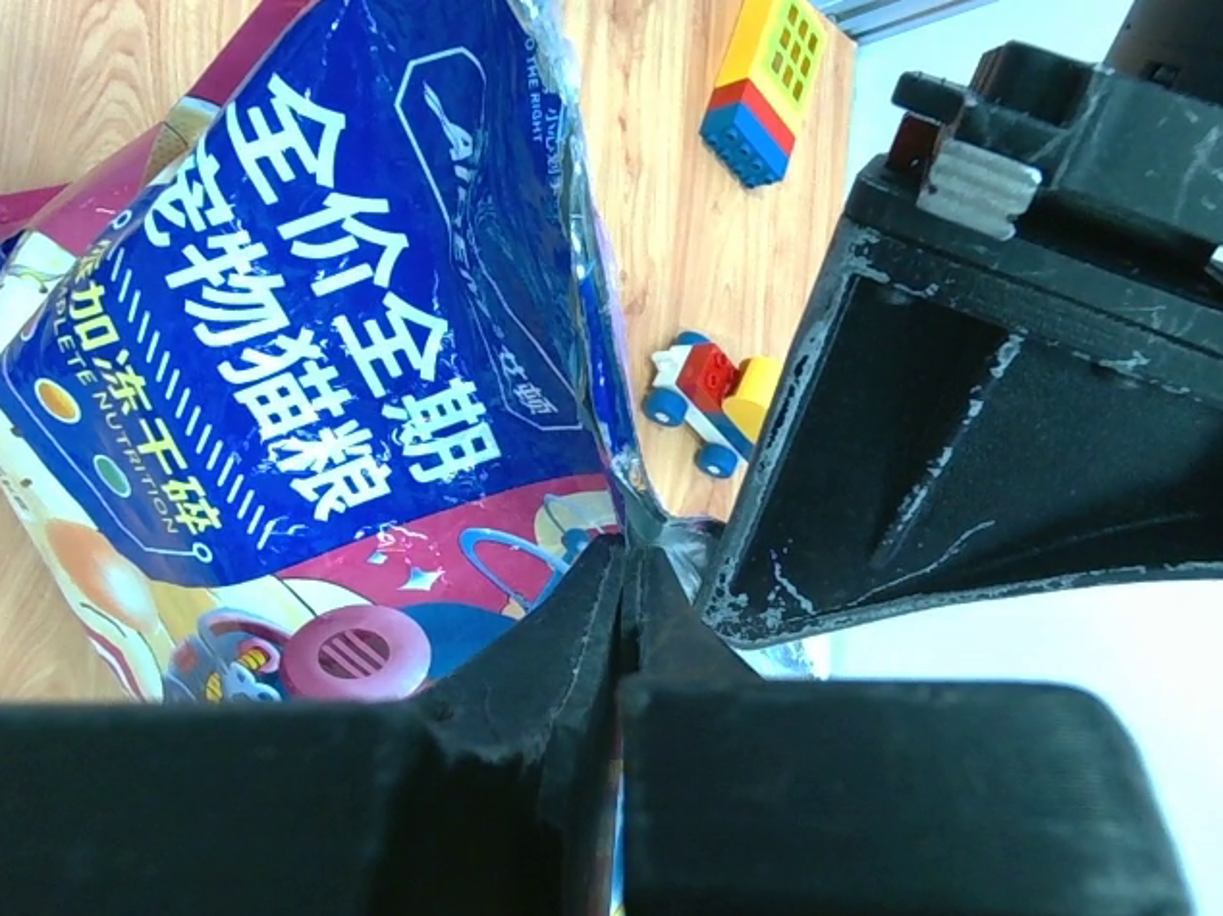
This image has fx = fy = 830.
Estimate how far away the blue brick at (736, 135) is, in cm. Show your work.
Physical size ≈ 6.5 cm
Opposite edges: (714, 109), (775, 179)
Size in pixels = sqrt((775 - 714)^2 + (179 - 109)^2) = 93 px
Distance = focal length * physical size / size in pixels = 830 * 6.5 / 93 = 58.0 cm
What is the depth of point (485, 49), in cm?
12.8
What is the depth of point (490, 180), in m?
0.138
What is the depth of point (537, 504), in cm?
17.7
